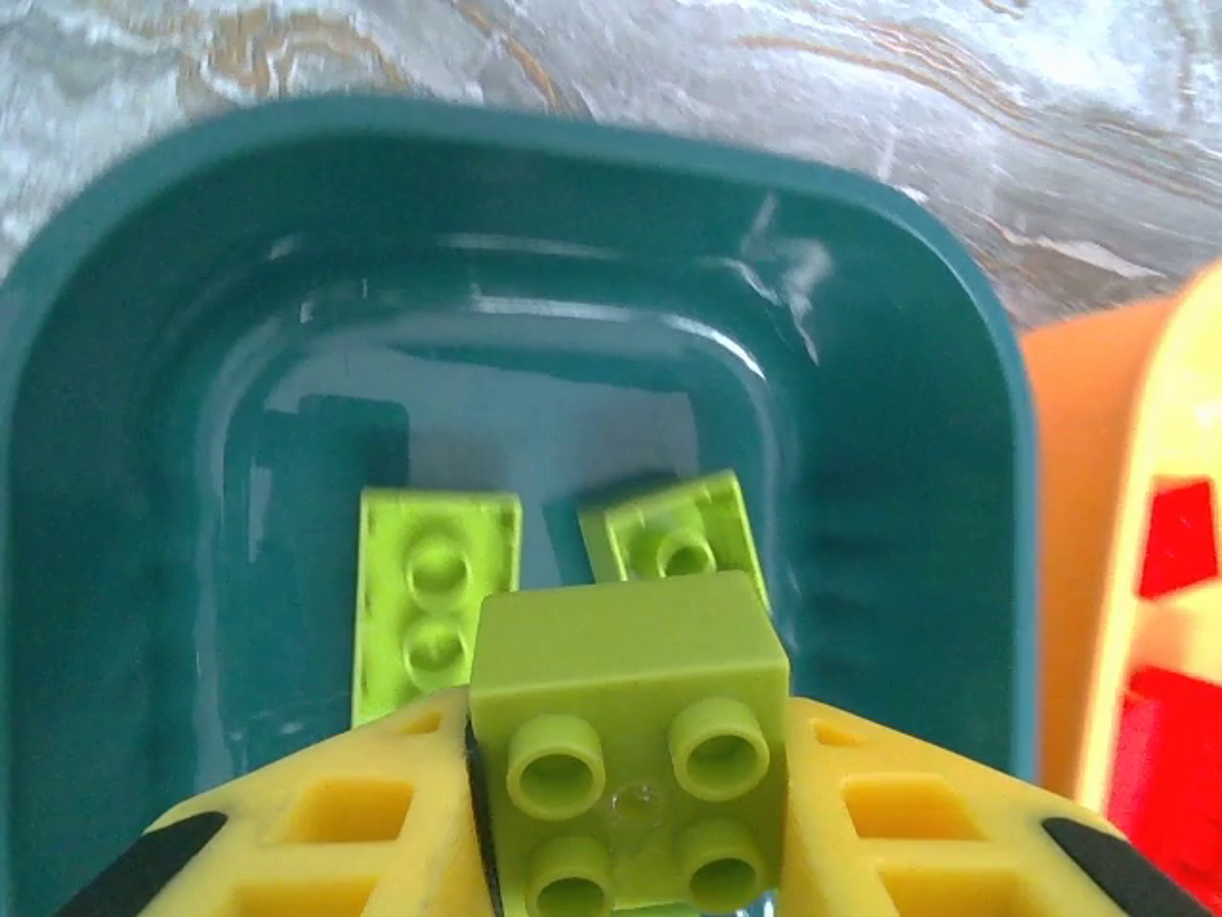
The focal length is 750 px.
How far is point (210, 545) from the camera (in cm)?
14.6
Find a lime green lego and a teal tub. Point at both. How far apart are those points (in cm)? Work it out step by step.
Lime green lego: pixel (631, 698), depth ≈ 7.0 cm
Teal tub: pixel (316, 300), depth ≈ 14.7 cm
Gap in the image plane ≈ 8.1 cm
Depth gap = 14.7 - 7.0 = 7.7 cm
Distance = √(gap in the image plane² + depth gap²) = √(8.1² + 7.7²) = 11.2 cm
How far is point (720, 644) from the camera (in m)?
0.074
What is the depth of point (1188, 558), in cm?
21.8
